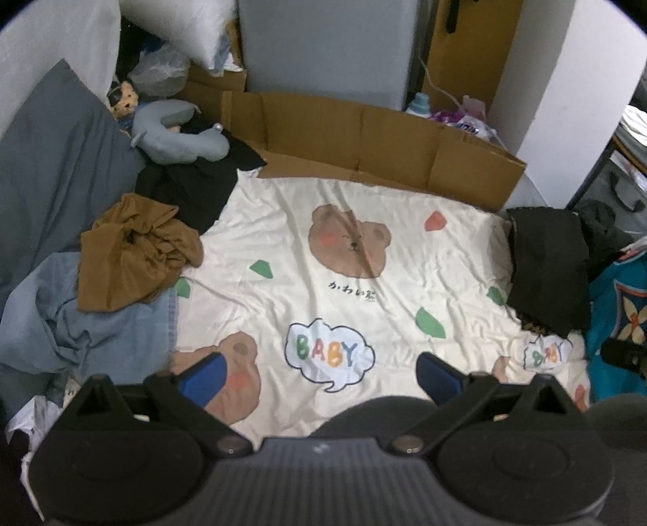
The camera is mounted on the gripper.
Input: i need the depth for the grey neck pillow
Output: 21.8 in
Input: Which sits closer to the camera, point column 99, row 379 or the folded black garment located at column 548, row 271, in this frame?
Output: Point column 99, row 379
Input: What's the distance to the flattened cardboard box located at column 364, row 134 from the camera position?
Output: 27.9 in
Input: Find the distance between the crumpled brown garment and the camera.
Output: 18.2 in
